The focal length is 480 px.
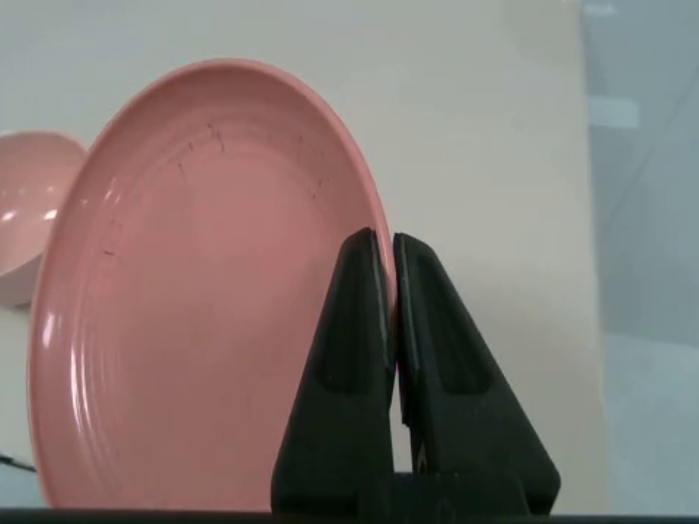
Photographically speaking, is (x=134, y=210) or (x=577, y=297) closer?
(x=134, y=210)

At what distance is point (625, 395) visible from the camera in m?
1.104

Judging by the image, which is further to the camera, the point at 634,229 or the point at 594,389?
the point at 634,229

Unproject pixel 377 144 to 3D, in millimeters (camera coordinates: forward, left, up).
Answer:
(493, -29, 122)

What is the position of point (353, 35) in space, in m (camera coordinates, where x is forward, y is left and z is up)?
(0.609, -0.004, 0.293)

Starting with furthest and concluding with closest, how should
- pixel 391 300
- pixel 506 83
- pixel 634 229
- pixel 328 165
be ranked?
pixel 634 229 → pixel 506 83 → pixel 328 165 → pixel 391 300

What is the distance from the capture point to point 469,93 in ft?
1.761

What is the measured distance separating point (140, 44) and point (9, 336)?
1.425 ft

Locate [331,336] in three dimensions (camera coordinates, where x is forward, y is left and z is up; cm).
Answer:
(9.0, 0.4, -1.4)

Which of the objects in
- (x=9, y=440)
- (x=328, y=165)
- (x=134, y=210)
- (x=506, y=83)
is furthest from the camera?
(x=506, y=83)

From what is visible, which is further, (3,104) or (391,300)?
(3,104)

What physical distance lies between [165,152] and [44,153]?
0.941ft

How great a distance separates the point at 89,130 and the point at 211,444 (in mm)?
487

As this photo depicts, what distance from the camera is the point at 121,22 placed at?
2.180 ft

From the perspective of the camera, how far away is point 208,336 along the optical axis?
0.548ft

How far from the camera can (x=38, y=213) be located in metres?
0.406

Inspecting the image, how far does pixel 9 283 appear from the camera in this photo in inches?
13.04

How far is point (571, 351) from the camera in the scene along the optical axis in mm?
353

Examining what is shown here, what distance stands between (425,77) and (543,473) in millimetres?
550

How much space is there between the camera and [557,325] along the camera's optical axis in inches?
14.41

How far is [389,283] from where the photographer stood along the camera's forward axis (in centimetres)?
10.5

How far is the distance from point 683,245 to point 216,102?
0.947 meters

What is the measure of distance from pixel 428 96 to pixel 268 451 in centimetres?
47.8
